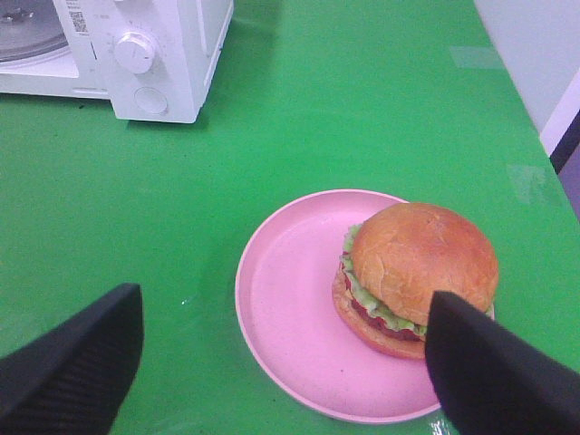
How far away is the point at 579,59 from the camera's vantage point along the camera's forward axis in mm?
505

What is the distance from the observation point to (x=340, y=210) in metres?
0.46

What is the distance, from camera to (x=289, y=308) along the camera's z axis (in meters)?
0.39

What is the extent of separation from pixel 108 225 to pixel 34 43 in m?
0.28

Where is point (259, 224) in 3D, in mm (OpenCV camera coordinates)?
(-30, 23, 450)

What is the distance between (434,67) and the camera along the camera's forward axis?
25.53 inches

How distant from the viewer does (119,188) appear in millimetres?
475

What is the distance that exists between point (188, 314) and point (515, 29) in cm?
58.2

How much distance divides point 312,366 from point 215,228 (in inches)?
6.40

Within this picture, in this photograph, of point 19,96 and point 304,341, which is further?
point 19,96

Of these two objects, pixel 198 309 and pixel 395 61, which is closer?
pixel 198 309

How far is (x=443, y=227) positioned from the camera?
331 millimetres

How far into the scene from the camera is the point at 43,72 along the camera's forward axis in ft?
1.72

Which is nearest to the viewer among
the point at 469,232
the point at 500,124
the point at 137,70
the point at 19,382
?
the point at 19,382

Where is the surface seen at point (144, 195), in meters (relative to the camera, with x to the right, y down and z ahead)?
(-0.151, -0.006, 0.470)

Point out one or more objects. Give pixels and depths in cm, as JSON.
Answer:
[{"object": "pink plate", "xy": [285, 313], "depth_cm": 38.6}, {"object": "burger", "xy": [418, 263], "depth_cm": 31.7}]

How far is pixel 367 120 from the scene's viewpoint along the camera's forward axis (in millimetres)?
564

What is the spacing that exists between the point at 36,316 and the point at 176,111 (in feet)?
0.81
